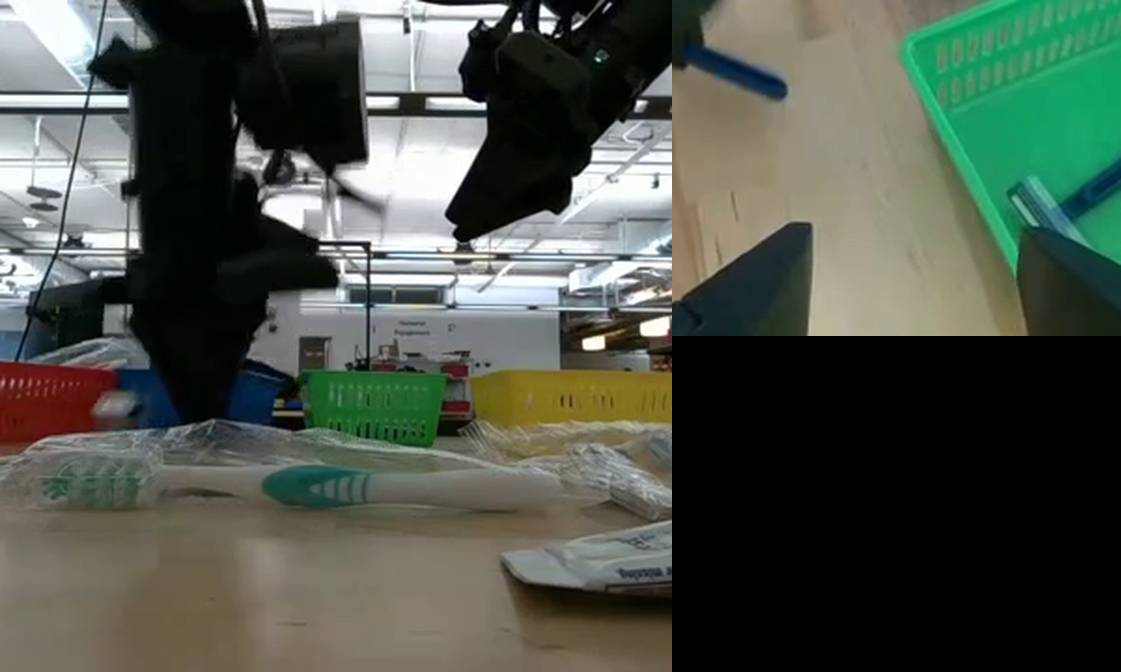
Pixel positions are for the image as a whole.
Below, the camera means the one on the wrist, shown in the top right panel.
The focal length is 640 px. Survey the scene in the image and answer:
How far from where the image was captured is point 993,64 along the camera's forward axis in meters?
0.28

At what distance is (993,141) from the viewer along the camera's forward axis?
0.28 metres

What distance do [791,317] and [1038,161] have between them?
8.26 inches

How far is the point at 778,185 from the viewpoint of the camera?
0.28 metres

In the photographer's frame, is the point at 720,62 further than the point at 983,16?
Yes

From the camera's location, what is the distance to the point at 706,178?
281mm

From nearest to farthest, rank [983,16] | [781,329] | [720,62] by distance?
[781,329] → [983,16] → [720,62]

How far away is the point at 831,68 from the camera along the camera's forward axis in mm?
302

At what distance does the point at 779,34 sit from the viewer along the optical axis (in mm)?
309

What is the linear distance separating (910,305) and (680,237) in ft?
0.33

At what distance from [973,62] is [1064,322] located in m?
0.19

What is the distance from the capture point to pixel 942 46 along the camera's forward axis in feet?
0.82

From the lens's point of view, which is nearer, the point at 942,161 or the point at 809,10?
the point at 942,161

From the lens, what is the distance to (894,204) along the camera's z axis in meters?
0.28

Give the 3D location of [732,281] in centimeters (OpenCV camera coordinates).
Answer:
(-2.1, 1.4, 8.1)

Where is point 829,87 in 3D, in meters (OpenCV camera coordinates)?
(-0.032, -0.038, 0.298)

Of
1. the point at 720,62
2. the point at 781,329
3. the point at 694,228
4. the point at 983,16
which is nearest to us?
the point at 781,329

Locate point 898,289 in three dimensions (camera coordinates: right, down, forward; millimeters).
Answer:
(0, 49, 263)

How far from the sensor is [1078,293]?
0.274 feet

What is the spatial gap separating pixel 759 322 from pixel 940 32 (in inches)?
7.40

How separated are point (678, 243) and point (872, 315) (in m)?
0.09

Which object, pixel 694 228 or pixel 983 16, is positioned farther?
pixel 694 228

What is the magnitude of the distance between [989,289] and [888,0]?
14.9 cm
